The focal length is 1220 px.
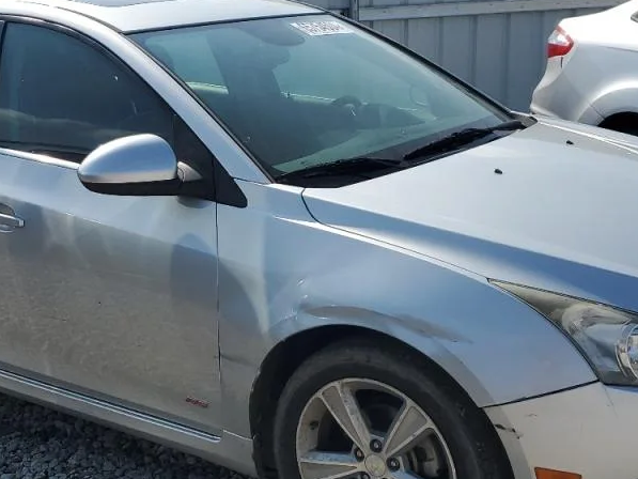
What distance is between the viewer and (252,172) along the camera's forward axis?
3.74m

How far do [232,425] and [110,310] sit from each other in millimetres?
570

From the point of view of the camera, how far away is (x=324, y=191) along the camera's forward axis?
12.0 ft

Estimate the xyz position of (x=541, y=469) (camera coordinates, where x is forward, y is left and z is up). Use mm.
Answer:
(3207, -584, -606)

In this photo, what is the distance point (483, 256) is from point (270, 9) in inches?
72.1

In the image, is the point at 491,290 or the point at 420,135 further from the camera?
the point at 420,135

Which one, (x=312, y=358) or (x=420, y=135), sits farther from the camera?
(x=420, y=135)

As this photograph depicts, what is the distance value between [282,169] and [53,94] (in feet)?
3.29

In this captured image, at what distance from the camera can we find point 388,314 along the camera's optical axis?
3326 millimetres

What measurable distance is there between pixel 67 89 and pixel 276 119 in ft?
2.55

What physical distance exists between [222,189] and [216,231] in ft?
0.44

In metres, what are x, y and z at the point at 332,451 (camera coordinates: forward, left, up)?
(3.63, -0.04, -0.63)

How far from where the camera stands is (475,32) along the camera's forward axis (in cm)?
1096

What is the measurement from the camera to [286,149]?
389cm

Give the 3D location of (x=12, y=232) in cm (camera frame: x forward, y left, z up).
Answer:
(418, 106, 2)

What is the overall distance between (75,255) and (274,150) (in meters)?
0.76

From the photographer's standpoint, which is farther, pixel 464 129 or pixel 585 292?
pixel 464 129

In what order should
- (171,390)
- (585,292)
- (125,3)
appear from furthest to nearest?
(125,3) → (171,390) → (585,292)

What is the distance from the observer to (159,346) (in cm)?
386

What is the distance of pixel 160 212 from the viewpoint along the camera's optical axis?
12.6 feet

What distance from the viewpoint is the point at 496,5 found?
1091 cm

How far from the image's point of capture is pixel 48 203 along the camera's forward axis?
410 cm

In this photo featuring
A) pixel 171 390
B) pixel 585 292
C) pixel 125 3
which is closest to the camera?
pixel 585 292
